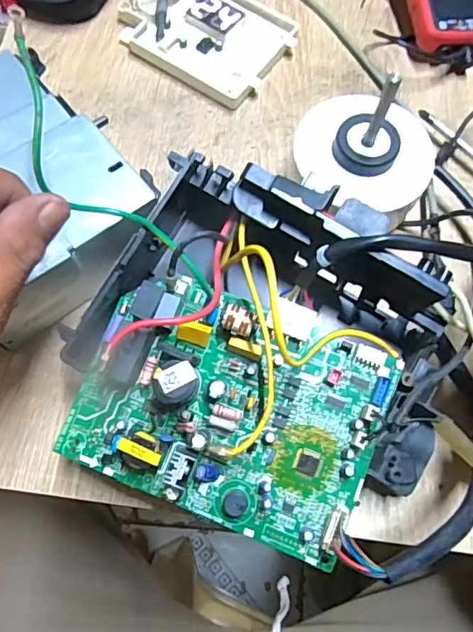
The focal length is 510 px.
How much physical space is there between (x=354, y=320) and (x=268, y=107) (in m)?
0.191

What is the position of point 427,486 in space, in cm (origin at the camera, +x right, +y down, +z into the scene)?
(11.5, 10.3, 31.2)

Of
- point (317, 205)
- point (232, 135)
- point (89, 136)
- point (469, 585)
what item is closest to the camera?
point (317, 205)

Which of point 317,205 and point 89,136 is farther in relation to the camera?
point 89,136

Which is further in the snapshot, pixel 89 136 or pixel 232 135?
pixel 232 135

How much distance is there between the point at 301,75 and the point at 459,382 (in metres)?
0.266

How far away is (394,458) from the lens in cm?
29.2

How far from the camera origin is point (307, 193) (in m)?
0.260

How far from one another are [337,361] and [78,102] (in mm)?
285

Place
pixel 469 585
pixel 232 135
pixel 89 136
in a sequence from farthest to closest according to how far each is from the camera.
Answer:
1. pixel 469 585
2. pixel 232 135
3. pixel 89 136

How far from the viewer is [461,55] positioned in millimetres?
402

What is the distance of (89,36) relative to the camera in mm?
418

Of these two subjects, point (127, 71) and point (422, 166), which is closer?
point (422, 166)

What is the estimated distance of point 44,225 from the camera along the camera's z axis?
0.216 m

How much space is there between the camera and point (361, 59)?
1.374 feet

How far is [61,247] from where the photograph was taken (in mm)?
283

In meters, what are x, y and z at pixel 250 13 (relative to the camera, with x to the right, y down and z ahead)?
(0.011, -0.246, 0.414)

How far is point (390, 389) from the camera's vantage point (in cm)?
27.9

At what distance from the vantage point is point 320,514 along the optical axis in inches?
10.58

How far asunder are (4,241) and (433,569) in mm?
439

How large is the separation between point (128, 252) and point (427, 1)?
0.318 metres

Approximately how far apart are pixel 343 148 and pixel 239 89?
121mm

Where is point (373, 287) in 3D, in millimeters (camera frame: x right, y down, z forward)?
(78, -16, 294)
